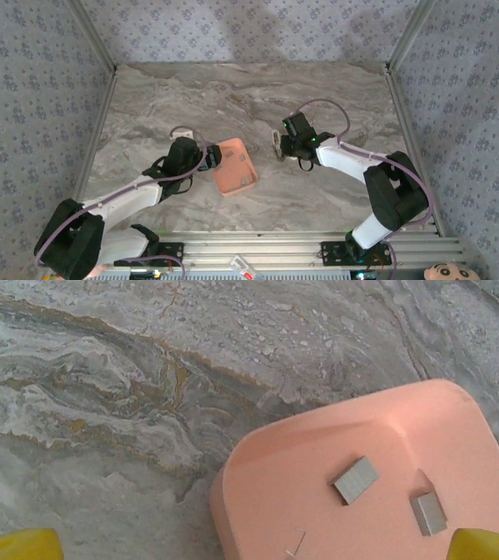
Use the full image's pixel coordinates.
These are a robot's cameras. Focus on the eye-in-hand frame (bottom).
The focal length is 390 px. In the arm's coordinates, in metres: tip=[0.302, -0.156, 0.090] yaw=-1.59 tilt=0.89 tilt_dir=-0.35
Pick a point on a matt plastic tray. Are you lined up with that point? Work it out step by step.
Matt plastic tray: at (383, 453)
Spot straight below the gripper: (186, 554)
Offset right in the image: about 0.100 m
Offset up in the image: about 0.050 m
Image right, in the arm's axes = (cos(yaw), sin(yaw)) = (cos(-1.59), sin(-1.59)) = (-0.019, -1.000)
Image up, in the arm's axes = (-sin(yaw), cos(yaw)) = (1.000, -0.019)
Move = offset right * image right + offset up * image up = 0.100 * (-0.019, -1.000) + 0.050 * (1.000, -0.019) = (0.048, -0.101) m
New position = tip + move = (0.302, -0.156) + (0.048, -0.101) = (0.350, -0.257) m
Length of the move = sqrt(0.048^2 + (-0.101)^2) = 0.112 m
Lined up (within 0.02 m)? 0.112 >= 0.02, so no
